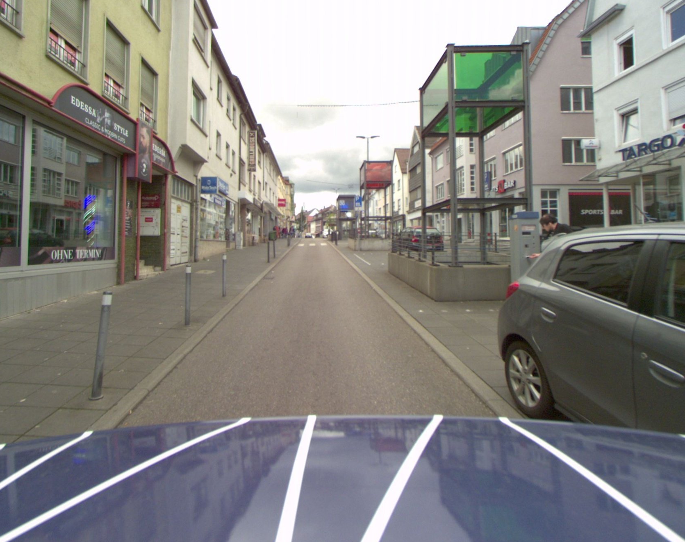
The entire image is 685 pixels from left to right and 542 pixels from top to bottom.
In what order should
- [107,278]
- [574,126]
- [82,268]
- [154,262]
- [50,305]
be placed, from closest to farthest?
[50,305], [82,268], [107,278], [154,262], [574,126]

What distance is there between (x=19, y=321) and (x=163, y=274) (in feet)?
17.8

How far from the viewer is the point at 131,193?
902 centimetres

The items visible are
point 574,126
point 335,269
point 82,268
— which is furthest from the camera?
point 574,126

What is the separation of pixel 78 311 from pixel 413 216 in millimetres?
43736

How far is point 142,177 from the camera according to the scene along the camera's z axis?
873cm

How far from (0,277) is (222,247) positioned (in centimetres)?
1349

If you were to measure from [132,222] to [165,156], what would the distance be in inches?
93.8

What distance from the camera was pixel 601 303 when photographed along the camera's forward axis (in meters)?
2.73

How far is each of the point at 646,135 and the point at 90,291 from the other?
18711mm

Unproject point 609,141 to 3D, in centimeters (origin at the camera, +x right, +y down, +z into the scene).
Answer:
(1110, -549, 1611)

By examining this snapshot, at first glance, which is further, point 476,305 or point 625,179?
point 625,179

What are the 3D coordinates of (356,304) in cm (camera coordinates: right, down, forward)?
(25, 68, 816)

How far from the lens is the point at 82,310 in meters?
6.64

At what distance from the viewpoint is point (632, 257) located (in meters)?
2.50

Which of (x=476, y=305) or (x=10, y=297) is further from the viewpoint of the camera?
(x=476, y=305)

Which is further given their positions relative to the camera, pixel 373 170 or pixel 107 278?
pixel 373 170

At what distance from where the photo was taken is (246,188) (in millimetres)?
25113

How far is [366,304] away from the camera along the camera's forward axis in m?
8.09

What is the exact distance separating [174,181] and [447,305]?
32.1ft

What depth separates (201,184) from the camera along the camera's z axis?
564 inches

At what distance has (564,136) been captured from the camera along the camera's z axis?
70.4 feet

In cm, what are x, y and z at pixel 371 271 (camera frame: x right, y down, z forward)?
(96, -5, 1343)
